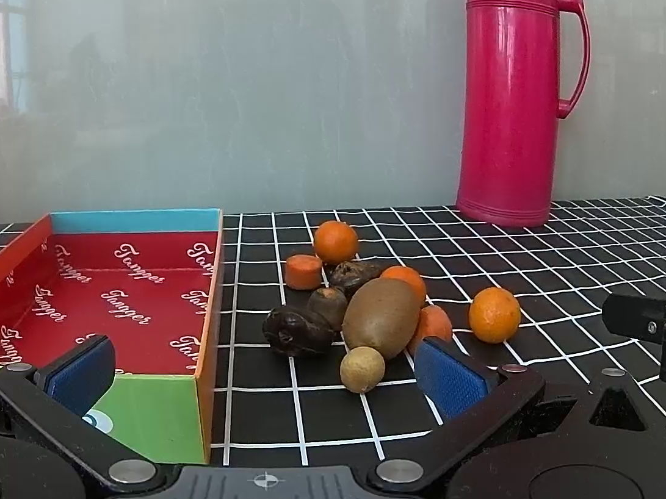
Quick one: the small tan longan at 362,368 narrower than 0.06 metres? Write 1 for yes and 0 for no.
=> 1
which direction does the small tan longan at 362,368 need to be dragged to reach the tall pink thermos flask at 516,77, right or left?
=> right
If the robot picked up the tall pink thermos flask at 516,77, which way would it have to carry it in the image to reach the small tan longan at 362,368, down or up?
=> down
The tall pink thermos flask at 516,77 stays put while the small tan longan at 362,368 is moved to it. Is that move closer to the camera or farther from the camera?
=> farther
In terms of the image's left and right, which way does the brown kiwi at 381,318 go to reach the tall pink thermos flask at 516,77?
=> right
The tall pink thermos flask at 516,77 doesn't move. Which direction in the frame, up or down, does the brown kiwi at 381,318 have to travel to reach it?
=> up
